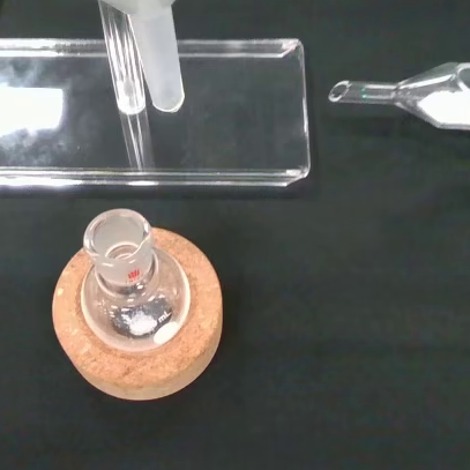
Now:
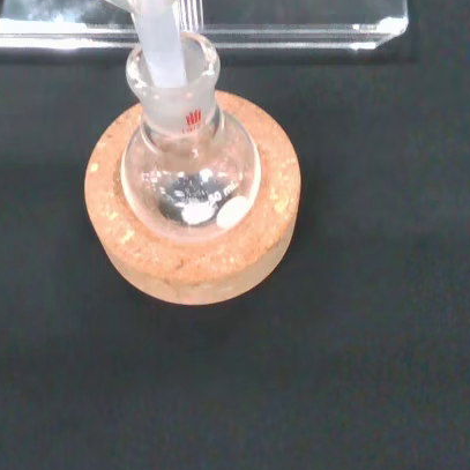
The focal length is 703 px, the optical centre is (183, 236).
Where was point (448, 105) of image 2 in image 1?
[342, 233]
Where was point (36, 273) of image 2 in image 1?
[13, 375]
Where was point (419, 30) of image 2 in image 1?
[320, 171]
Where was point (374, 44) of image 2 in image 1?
[284, 183]
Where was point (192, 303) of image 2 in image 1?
[138, 399]
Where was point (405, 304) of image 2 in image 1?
[307, 397]
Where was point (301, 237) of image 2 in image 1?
[227, 342]
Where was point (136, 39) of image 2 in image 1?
[96, 179]
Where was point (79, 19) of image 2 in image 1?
[50, 161]
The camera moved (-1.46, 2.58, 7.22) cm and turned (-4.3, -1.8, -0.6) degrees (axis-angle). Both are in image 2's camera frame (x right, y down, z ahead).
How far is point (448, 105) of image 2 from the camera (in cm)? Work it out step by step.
In image 1: (342, 233)
Lens distortion: small
Without the rotation = (342, 233) rotated by (4.3, 1.8, 0.6) degrees = (366, 182)
Disparity in x = 366 − 448 = -82 px
Pixels from centre = 366 − 183 = 183 px
Depth = (focal length × move right − pixels from centre × move ahead) / disparity = (703 × (-1.46) − 183 × 7.22) / (-82) = (-1026.38 − 1321.26) / (-82) = -2347.64 / (-82) = 28.6 cm
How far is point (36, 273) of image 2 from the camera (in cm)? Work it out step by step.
In image 1: (13, 375)
Lens distortion: small
Without the rotation = (13, 375) rotated by (4.3, 1.8, 0.6) degrees = (37, 318)
Disparity in y = 318 − 273 = 45 px
Pixels from centre = 318 − 236 = 82 px
Depth = (focal length × move down − pixels from centre × move ahead) / disparity = (703 × 2.58 − 82 × 7.22) / 45 = (1813.74 − 592.04) / 45 = 1221.7 / 45 = 27.1 cm
